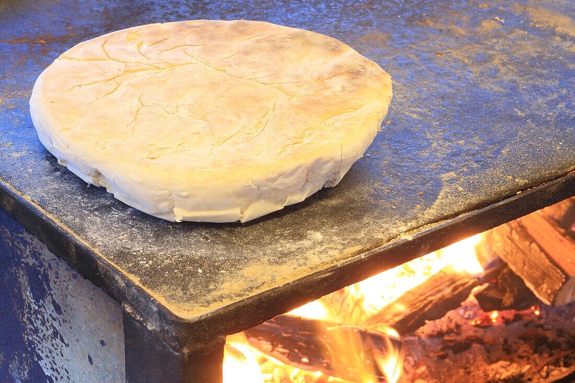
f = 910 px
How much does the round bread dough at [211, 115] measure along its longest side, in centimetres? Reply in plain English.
24.0 cm.
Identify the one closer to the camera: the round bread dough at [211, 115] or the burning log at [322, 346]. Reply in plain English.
The closer one is the round bread dough.
